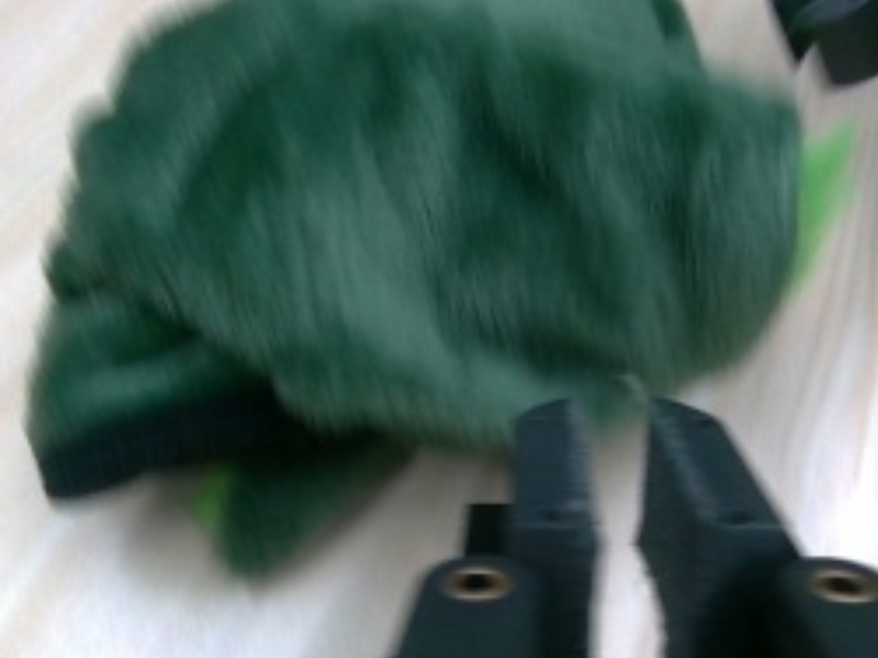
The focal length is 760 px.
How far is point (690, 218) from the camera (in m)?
0.14
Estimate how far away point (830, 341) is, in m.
0.20
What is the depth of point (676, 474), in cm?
9.0
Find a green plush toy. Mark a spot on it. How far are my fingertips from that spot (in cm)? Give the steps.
Where the fingertips would meet: pixel (610, 467), depth ≈ 11.4 cm
Green plush toy: pixel (435, 208), depth ≈ 14.3 cm
Forward = object depth - fingertip depth = 14.3 - 11.4 = 2.9 cm
Right of the fingertips ≈ -3.0 cm
Down from the fingertips ≈ -4.7 cm
Straight-line distance = √(forward² + right² + down²) = √(2.9² + (-3.0)² + (-4.7)²) = 6.3 cm
